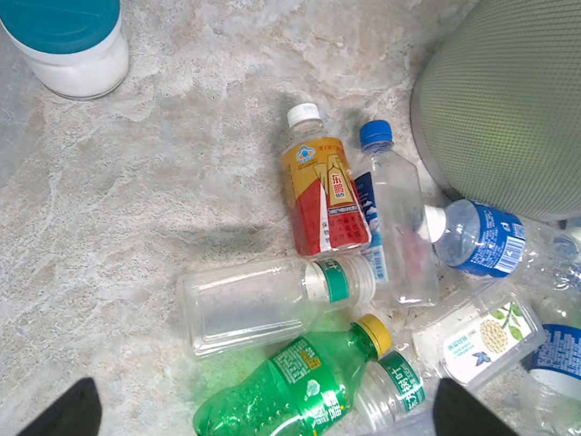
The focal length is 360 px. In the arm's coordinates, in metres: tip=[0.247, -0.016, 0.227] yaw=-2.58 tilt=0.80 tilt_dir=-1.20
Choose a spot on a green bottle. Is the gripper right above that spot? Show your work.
Green bottle: pixel (261, 419)
Where the gripper would land: (217, 345)
Offset right in the image ≈ 0.033 m
Offset up in the image ≈ -0.045 m
Image right, in the arm's axes = (cos(yaw), sin(yaw)) = (cos(-2.58), sin(-2.58)) = (-0.846, -0.533)
Image up, in the arm's axes = (-sin(yaw), cos(yaw)) = (0.533, -0.846)
Move = offset right × image right + offset up × image up = 0.033 × (-0.846, -0.533) + (-0.045) × (0.533, -0.846) = (-0.052, 0.020) m
Target = tip + move = (0.247, -0.016) + (-0.052, 0.020) = (0.195, 0.004) m
Length of the move = √((-0.052)² + 0.020²) = 0.056 m
Lined up (within 0.02 m)? 0.056 ≥ 0.02, so no
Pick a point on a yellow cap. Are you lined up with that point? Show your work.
Yellow cap: pixel (371, 325)
Where the gripper would land: (217, 345)
Offset right in the image ≈ 0.126 m
Offset up in the image ≈ 0.009 m
Image right, in the arm's axes = (cos(yaw), sin(yaw)) = (cos(-2.58), sin(-2.58)) = (-0.846, -0.533)
Image up, in the arm's axes = (-sin(yaw), cos(yaw)) = (0.533, -0.846)
Move = offset right × image right + offset up × image up = 0.126 × (-0.846, -0.533) + 0.009 × (0.533, -0.846) = (-0.102, -0.075) m
Target = tip + move = (0.247, -0.016) + (-0.102, -0.075) = (0.145, -0.091) m
Length of the move = √((-0.102)² + (-0.075)²) = 0.127 m
Lined up (within 0.02 m)? 0.127 ≥ 0.02, so no
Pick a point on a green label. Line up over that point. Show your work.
Green label: pixel (403, 376)
Where the gripper would land: (217, 345)
Offset right in the image ≈ 0.151 m
Offset up in the image ≈ -0.027 m
Image right, in the arm's axes = (cos(yaw), sin(yaw)) = (cos(-2.58), sin(-2.58)) = (-0.846, -0.533)
Image up, in the arm's axes = (-sin(yaw), cos(yaw)) = (0.533, -0.846)
Move = offset right × image right + offset up × image up = 0.151 × (-0.846, -0.533) + (-0.027) × (0.533, -0.846) = (-0.142, -0.058) m
Target = tip + move = (0.247, -0.016) + (-0.142, -0.058) = (0.105, -0.074) m
Length of the move = √((-0.142)² + (-0.058)²) = 0.153 m
Lined up before moving (within 0.02 m)? 0.153 ≥ 0.02, so no
